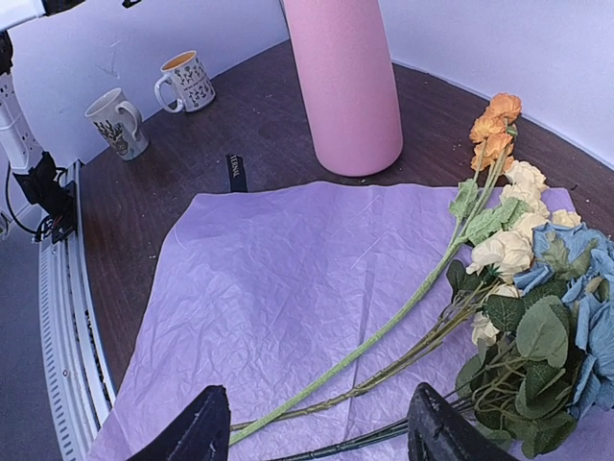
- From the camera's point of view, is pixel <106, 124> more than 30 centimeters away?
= Yes
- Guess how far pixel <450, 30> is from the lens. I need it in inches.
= 18.6
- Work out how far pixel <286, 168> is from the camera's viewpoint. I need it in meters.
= 0.467
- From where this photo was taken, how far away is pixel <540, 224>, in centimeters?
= 25.5
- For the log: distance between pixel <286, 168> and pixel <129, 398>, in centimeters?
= 37.1
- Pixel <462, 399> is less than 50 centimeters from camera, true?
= Yes
